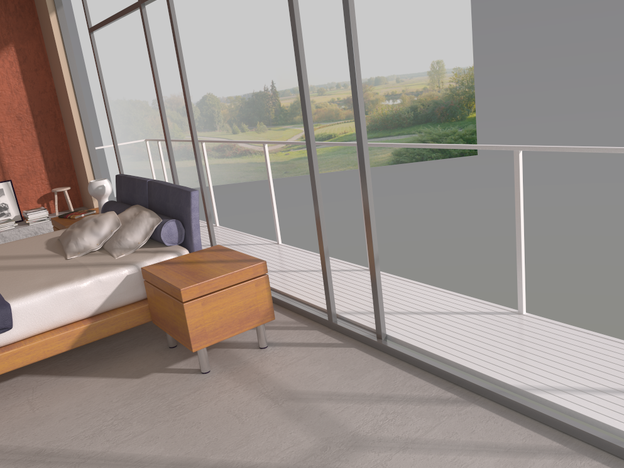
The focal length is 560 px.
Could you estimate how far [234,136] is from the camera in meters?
23.9

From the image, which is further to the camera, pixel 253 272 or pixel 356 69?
pixel 253 272

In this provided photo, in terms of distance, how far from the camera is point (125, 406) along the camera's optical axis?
9.92ft

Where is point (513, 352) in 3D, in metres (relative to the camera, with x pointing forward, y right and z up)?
(2.92, 1.06, -0.62)

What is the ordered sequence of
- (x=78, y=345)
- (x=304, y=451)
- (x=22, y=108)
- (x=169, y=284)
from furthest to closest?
(x=22, y=108) > (x=78, y=345) > (x=169, y=284) > (x=304, y=451)

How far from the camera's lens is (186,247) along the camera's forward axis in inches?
159

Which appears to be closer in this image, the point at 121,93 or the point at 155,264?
the point at 155,264

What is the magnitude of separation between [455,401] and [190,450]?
128cm

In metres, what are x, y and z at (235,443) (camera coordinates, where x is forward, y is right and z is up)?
(2.59, -0.36, -0.97)

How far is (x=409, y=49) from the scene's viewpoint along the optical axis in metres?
22.6

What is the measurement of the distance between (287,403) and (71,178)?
6039 mm

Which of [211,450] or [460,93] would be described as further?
[460,93]

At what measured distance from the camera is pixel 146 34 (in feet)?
15.8

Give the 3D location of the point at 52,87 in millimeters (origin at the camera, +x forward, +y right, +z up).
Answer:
(7402, -3451, 1955)

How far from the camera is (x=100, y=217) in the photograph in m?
4.22

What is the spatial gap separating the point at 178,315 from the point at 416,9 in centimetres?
2178

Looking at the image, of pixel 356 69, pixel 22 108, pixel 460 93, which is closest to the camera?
pixel 356 69

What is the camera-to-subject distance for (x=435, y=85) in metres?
23.0

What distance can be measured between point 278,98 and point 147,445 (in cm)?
2183

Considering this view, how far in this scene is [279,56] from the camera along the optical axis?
75.3 ft

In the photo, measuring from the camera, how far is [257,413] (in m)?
2.81

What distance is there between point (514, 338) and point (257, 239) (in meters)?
3.18

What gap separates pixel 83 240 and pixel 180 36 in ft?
68.5
